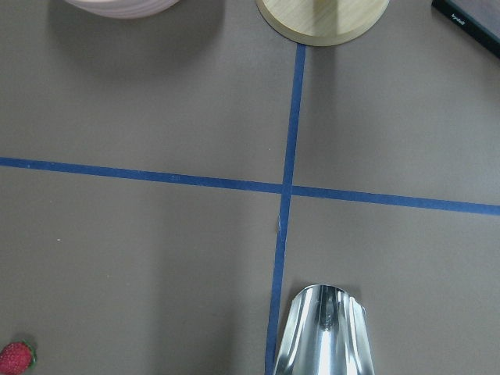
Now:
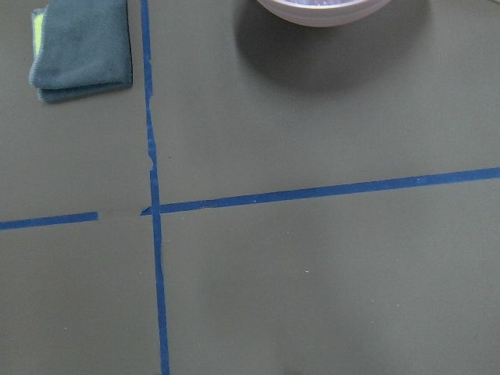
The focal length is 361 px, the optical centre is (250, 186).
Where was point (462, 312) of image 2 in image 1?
[181, 299]
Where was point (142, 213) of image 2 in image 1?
out of view
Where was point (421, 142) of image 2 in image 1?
[185, 144]
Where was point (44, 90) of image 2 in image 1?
out of view
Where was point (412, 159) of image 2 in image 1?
[173, 158]
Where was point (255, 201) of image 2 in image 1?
[31, 168]
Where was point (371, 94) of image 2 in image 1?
[154, 91]
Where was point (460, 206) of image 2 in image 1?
[202, 207]
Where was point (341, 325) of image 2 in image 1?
[80, 293]
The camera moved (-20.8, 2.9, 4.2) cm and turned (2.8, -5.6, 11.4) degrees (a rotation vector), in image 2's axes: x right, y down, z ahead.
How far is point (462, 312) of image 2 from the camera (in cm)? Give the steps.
Same point in image 1: (181, 299)
Lens distortion: small
Corrected for the turn = (181, 299) rotated by (-2.8, 5.6, -11.4) degrees = (241, 325)
Shift in x = 241 - 462 = -221 px
Pixels from centre = 241 - 250 = -9 px
Depth = (focal length × move right - pixels from centre × move ahead) / shift = (361 × (-20.8) - (-9) × 4.2) / (-221) = (-7508.8 - (-37.8)) / (-221) = -7471 / (-221) = 33.8 cm
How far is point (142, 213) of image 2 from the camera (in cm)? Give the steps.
Same point in image 1: out of view, so can't triangulate
Depth by eye ≈ 40.7 cm
